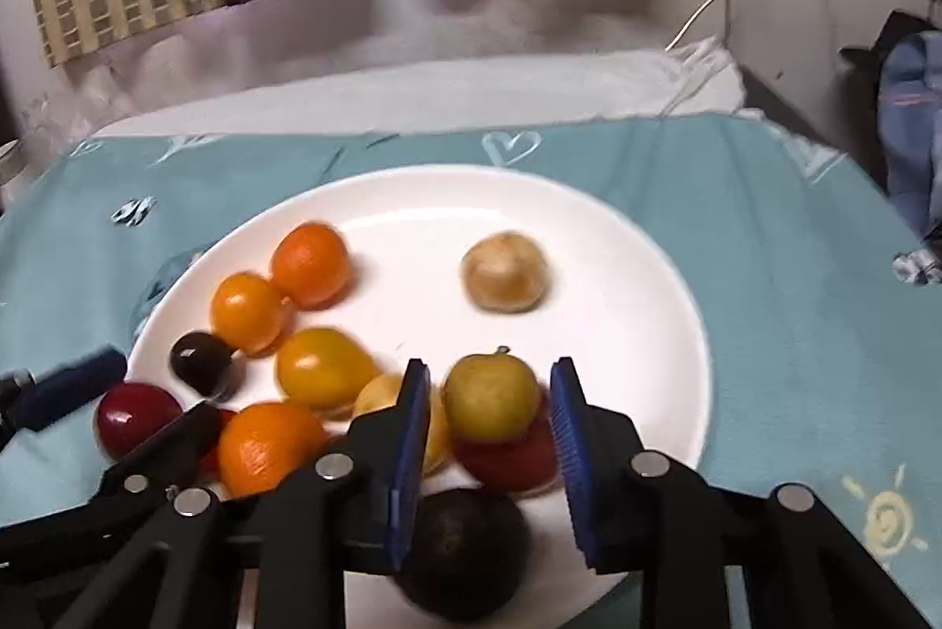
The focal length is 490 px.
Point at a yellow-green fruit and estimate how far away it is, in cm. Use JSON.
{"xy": [489, 392], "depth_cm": 12.6}
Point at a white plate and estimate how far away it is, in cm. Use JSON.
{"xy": [617, 309], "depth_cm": 21.5}
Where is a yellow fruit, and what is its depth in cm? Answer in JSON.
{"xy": [379, 392], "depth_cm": 15.9}
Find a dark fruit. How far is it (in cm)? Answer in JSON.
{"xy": [471, 539], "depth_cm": 12.4}
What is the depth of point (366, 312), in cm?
23.8
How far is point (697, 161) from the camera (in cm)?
29.5
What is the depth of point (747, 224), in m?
0.241
